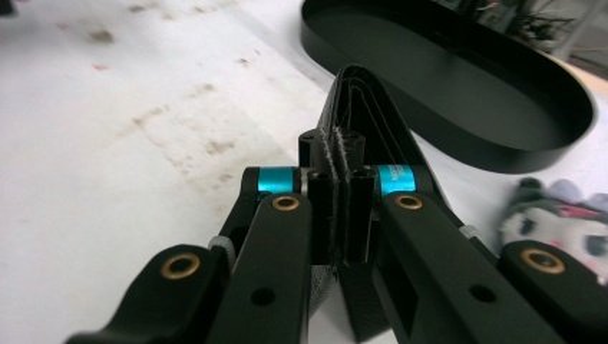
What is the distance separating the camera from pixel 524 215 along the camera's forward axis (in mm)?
180

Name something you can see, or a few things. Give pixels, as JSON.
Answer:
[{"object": "wallet", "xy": [366, 108]}]

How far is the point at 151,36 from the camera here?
336mm

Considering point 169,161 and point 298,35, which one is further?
point 298,35

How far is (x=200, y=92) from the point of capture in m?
0.285

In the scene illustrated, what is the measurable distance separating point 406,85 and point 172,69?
0.230 meters

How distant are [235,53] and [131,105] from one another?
0.116m

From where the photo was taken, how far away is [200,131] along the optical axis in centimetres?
25.7

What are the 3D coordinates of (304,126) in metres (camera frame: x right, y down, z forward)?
(0.001, -0.038, 0.264)

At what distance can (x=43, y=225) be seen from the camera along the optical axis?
0.661 ft

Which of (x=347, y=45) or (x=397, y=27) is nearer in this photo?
(x=347, y=45)

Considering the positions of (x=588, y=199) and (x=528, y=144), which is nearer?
(x=588, y=199)

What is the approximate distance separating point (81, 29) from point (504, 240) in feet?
1.444

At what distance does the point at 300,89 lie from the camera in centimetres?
29.4

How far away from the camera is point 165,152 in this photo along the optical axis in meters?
0.242

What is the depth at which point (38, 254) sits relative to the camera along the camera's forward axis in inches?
7.50

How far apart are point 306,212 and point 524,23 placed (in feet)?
6.570

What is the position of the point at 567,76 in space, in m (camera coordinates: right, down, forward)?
(0.238, -0.086, 0.280)
